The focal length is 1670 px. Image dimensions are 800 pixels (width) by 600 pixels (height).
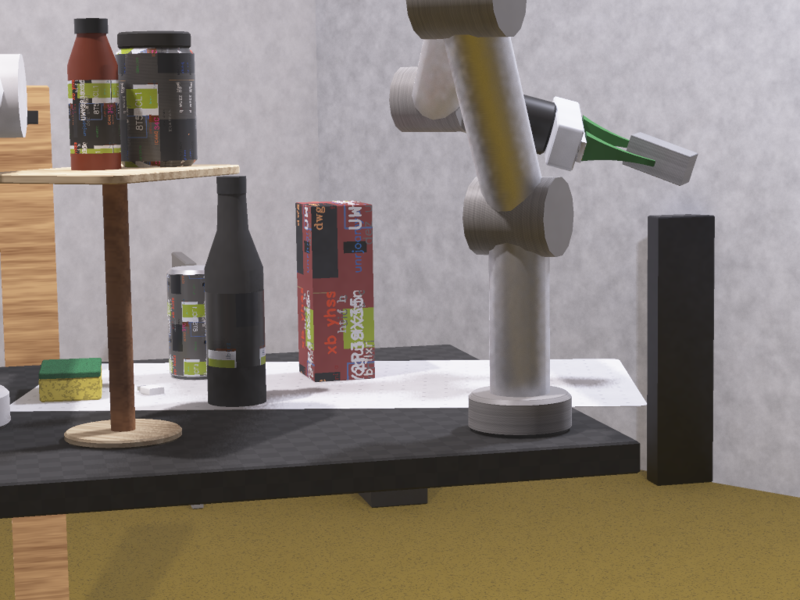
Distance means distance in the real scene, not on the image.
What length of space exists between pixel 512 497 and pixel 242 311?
11.046 feet

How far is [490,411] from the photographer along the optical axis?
1.519 meters

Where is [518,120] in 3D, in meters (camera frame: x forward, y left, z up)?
(1.460, -0.103, 0.156)

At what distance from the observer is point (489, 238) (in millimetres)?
1518

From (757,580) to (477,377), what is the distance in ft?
7.990

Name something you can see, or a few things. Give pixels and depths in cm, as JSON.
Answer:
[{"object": "sponge", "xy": [70, 380], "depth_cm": 173.3}, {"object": "box", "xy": [335, 290], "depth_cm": 182.6}]

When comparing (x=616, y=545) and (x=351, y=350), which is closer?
(x=351, y=350)

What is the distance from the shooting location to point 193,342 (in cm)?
185.0

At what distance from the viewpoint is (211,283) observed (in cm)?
168.4

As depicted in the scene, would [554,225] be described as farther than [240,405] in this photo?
No

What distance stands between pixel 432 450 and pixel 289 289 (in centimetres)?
469.3

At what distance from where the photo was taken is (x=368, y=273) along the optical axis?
6.018 feet

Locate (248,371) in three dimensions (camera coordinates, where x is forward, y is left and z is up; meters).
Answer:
(1.690, 0.153, -0.072)

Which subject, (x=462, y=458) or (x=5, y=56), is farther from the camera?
(x=5, y=56)

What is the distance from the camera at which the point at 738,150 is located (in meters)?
4.939

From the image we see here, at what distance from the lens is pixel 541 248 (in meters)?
1.503

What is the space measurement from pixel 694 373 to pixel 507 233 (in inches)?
143.80

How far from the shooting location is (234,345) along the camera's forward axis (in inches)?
66.25
